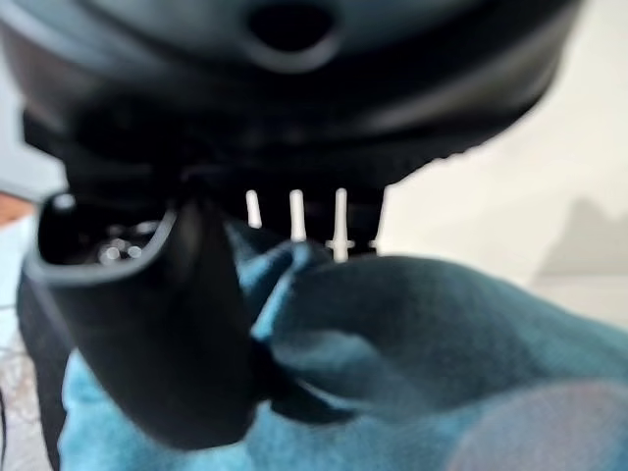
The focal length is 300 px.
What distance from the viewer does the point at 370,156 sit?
6.9cm

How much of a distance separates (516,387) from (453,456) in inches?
1.28

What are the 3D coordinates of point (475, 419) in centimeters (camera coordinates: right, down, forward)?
(5.3, 5.7, 9.7)

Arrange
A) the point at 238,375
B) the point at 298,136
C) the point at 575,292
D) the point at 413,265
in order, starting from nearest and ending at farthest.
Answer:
the point at 298,136
the point at 238,375
the point at 413,265
the point at 575,292

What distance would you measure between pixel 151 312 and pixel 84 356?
0.075ft

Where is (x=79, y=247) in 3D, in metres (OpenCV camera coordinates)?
(-0.053, 0.000, 0.067)

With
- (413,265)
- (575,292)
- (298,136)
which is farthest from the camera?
(575,292)

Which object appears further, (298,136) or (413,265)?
(413,265)

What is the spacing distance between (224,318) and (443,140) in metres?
0.07

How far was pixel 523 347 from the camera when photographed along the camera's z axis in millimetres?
108

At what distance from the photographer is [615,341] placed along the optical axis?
0.379ft

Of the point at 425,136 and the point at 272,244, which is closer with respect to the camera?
the point at 425,136

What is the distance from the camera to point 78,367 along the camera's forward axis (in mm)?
126

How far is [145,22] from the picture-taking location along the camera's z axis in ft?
0.14

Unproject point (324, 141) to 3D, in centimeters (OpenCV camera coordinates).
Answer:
(0.2, -2.2, 6.2)

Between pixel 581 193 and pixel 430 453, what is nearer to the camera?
pixel 430 453

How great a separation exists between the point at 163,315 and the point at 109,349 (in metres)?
0.01

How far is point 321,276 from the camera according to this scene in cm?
10.2

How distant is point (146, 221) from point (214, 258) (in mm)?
17

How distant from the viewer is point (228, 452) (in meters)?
0.11

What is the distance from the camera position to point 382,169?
0.07 meters

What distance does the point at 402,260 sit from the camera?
0.11 m

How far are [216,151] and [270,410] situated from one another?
0.271 ft
